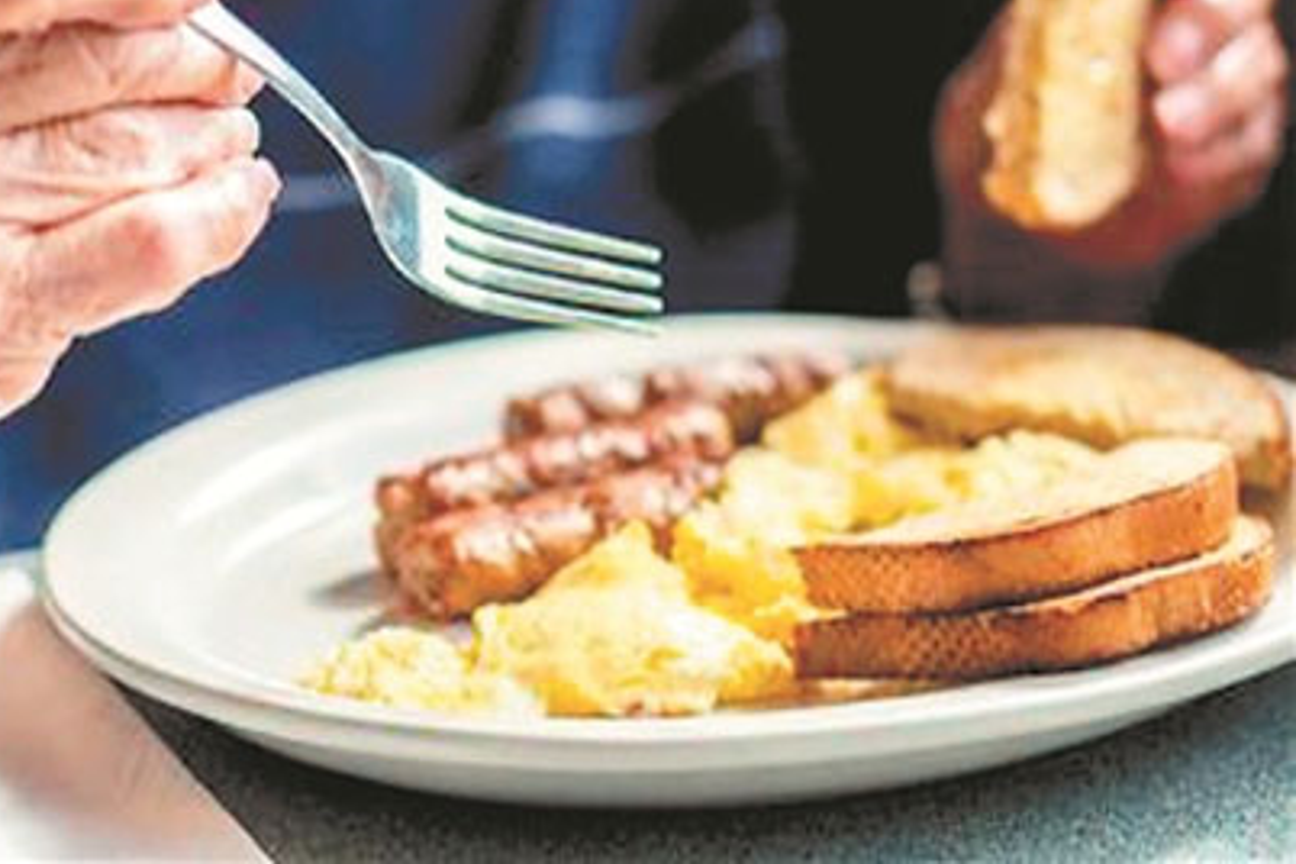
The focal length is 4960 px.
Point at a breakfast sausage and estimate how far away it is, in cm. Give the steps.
Position in the image: (549, 465)
Endpoints: (378, 507), (730, 420)
Size in the image = √((730 - 378)² + (507 - 420)²) = 363 px
Physical size ≈ 7.6 cm
Depth = focal length × physical size / size in the image = 4960 × 7.6 / 363 = 103.8 cm
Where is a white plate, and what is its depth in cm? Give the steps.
Position in the image: (307, 578)
Endpoints: (56, 530), (1294, 656)
Size in the image = √((1294 - 56)² + (656 - 530)²) = 1244 px
Physical size ≈ 25.3 cm
Depth = focal length × physical size / size in the image = 4960 × 25.3 / 1244 = 100.9 cm
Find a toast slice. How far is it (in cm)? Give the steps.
Position in the image: (1052, 620)
Endpoints: (794, 665), (1271, 581)
Size in the image = √((1271 - 794)² + (665 - 581)²) = 484 px
Physical size ≈ 9.1 cm
Depth = focal length × physical size / size in the image = 4960 × 9.1 / 484 = 93.3 cm
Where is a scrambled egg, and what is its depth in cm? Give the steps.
Position in the image: (704, 578)
Endpoints: (317, 688), (1078, 443)
Size in the image = √((1078 - 317)² + (688 - 443)²) = 799 px
Physical size ≈ 15.5 cm
Depth = focal length × physical size / size in the image = 4960 × 15.5 / 799 = 96.2 cm
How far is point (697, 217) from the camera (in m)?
1.336
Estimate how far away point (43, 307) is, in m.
0.922
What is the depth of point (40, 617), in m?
1.025
